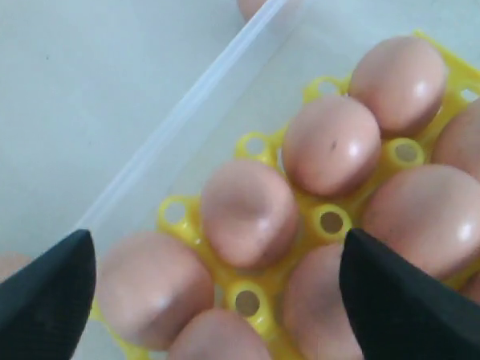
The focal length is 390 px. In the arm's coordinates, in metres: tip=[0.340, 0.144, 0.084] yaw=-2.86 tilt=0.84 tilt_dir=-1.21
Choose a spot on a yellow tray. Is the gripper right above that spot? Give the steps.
Yellow tray: at (250, 293)
Where the gripper would land: (227, 280)
Offset right in the image ≈ 0.009 m
Offset up in the image ≈ -0.006 m
Image right, in the arm's axes = (cos(yaw), sin(yaw)) = (cos(-2.86), sin(-2.86)) = (-0.961, -0.278)
Image up, in the arm's axes = (-sin(yaw), cos(yaw)) = (0.278, -0.961)
Move = offset right * image right + offset up * image up = 0.009 * (-0.961, -0.278) + (-0.006) * (0.278, -0.961) = (-0.010, 0.003) m
Target = tip + move = (0.340, 0.144) + (-0.010, 0.003) = (0.330, 0.147) m
Length of the move = sqrt((-0.010)^2 + 0.003^2) = 0.010 m
Lined up (within 0.02 m)? 0.010 < 0.02, so yes
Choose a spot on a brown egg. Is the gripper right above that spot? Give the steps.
Brown egg: at (154, 284)
Where the gripper would land: (227, 280)
Offset right in the image ≈ -0.027 m
Offset up in the image ≈ -0.004 m
Image right, in the arm's axes = (cos(yaw), sin(yaw)) = (cos(-2.86), sin(-2.86)) = (-0.961, -0.278)
Image up, in the arm's axes = (-sin(yaw), cos(yaw)) = (0.278, -0.961)
Move = offset right * image right + offset up * image up = -0.027 * (-0.961, -0.278) + (-0.004) * (0.278, -0.961) = (0.025, 0.011) m
Target = tip + move = (0.340, 0.144) + (0.025, 0.011) = (0.365, 0.155) m
Length of the move = sqrt(0.025^2 + 0.011^2) = 0.027 m
Lined up (within 0.02 m)? 0.027 >= 0.02, so no
